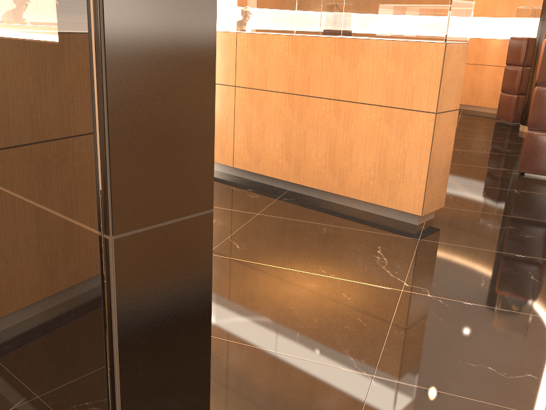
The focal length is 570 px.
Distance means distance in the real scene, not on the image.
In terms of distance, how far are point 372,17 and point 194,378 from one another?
3.55m

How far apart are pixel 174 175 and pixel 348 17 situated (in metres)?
3.52

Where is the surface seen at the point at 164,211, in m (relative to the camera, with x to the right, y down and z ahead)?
(-0.33, 0.02, 1.73)

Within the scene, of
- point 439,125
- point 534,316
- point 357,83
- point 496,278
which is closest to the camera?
point 534,316

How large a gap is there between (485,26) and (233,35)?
792 centimetres

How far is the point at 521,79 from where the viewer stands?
10327 millimetres

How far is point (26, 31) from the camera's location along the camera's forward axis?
1277 millimetres

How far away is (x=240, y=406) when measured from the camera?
2.38 m

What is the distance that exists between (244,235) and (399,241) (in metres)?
1.19

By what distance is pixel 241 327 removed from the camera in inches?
119

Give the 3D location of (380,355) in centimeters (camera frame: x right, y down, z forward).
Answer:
(53, 74, 283)

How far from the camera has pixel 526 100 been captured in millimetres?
9729

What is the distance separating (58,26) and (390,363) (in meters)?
2.14

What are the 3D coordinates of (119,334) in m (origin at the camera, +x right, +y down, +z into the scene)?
(-0.46, 0.39, 1.70)

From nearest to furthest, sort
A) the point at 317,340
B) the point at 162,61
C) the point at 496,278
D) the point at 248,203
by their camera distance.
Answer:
1. the point at 162,61
2. the point at 317,340
3. the point at 496,278
4. the point at 248,203

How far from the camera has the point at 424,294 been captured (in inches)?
139

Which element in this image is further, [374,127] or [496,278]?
[374,127]

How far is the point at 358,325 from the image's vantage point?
3.10 meters

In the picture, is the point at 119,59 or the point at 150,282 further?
the point at 150,282

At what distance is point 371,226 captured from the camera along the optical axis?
185 inches

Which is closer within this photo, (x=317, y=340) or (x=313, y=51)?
(x=317, y=340)

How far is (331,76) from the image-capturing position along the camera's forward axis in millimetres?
4999

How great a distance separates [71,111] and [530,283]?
3.28m
